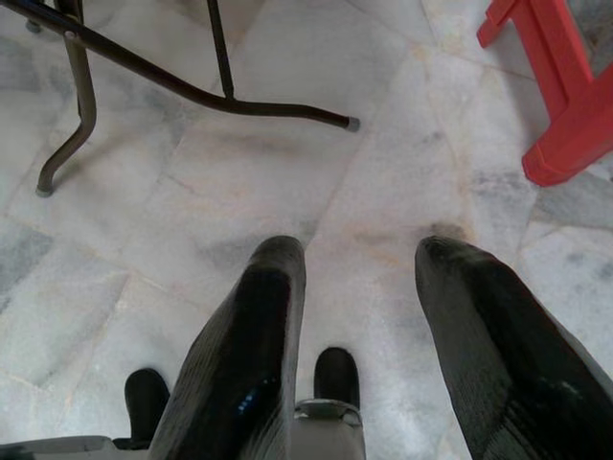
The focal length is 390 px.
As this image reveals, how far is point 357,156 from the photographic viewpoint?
2.407ft

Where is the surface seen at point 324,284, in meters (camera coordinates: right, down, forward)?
(0.028, 0.098, 0.680)

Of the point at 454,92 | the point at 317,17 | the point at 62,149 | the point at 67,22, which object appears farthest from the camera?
the point at 317,17

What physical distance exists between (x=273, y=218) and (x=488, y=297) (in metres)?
0.66

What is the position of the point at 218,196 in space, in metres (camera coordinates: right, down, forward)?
(-0.170, -0.059, 0.742)

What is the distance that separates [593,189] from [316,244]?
1.615 feet

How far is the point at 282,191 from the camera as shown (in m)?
0.73

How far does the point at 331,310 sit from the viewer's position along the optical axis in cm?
66.7

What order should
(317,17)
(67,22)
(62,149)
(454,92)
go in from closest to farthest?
1. (67,22)
2. (62,149)
3. (454,92)
4. (317,17)

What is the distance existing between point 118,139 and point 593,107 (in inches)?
32.61

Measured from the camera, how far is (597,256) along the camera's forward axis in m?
0.65

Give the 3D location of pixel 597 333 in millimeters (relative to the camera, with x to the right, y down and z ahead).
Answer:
(464, 170, 625)

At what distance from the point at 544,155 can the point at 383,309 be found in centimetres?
36.7

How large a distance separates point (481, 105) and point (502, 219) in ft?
0.73

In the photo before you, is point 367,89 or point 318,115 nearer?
point 318,115

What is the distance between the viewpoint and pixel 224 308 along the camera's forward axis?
0.07m

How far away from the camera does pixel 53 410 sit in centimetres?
67.4

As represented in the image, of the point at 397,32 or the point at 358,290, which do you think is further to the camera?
the point at 397,32

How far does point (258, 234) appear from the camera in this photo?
28.15 inches

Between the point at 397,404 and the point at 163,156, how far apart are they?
2.057 ft

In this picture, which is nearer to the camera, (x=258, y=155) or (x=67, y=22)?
(x=67, y=22)

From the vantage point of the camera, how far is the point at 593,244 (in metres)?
0.66

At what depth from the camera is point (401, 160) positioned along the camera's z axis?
2.370 feet
